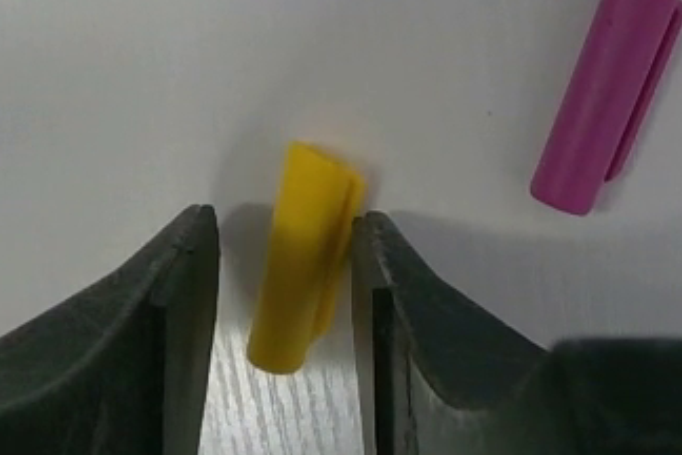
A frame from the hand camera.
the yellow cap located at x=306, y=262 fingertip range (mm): 8
